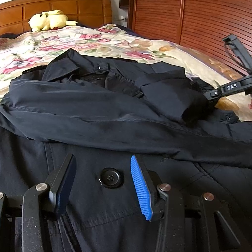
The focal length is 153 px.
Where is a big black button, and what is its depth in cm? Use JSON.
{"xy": [111, 177], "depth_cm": 15.3}
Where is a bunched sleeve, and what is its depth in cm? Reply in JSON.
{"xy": [176, 96], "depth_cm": 22.6}
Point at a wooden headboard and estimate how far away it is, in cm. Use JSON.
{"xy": [50, 7], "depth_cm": 123.4}
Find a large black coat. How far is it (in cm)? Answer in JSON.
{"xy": [107, 123], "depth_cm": 21.9}
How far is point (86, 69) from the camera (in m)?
0.39
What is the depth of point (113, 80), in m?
0.34
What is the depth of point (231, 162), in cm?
15.6
